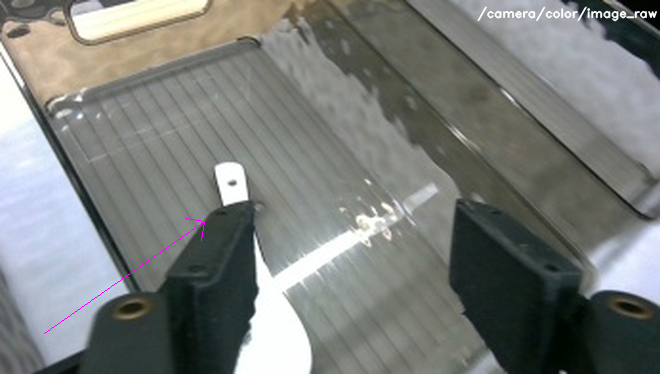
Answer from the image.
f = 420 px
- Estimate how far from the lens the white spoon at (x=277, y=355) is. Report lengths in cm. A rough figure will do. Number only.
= 18
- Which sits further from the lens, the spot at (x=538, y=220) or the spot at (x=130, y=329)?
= spot at (x=538, y=220)
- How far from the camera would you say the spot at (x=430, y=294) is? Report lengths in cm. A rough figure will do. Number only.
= 23
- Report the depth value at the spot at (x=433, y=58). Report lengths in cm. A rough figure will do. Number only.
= 24
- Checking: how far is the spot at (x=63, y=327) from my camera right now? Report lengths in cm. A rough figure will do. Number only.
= 19
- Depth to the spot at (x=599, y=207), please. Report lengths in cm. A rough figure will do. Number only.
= 20
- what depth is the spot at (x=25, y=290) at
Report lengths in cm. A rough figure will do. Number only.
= 19
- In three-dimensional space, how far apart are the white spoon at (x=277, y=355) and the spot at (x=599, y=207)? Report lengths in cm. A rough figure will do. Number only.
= 17
